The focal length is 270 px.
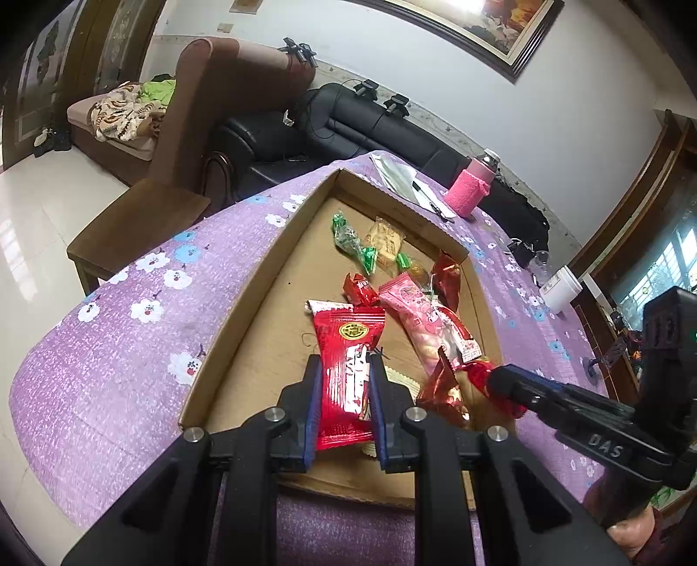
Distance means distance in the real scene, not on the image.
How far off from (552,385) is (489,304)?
24.0 cm

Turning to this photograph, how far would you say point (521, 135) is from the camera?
1240 millimetres

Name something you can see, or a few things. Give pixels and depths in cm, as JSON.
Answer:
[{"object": "white cup", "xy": [562, 289], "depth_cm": 50.1}, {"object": "red snack packet", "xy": [346, 379], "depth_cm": 10.6}]

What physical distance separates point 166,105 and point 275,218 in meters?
1.596

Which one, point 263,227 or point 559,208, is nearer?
point 263,227

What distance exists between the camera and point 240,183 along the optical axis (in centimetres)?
109.8

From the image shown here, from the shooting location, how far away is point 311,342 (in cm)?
16.5

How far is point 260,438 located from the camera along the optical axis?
0.218 ft

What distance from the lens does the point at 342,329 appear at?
0.407 ft

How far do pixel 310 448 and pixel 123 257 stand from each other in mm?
570

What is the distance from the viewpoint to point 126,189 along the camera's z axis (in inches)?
43.52

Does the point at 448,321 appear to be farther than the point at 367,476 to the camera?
Yes

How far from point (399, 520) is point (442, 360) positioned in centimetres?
10.7

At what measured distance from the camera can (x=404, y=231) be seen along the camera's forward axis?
32.3 centimetres

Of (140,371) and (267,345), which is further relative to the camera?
(267,345)

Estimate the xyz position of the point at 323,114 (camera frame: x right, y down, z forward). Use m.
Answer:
(-0.130, -1.036, 1.302)

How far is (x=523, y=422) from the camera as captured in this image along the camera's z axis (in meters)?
0.219

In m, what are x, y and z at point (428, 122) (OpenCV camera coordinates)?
(0.526, -1.088, 1.402)
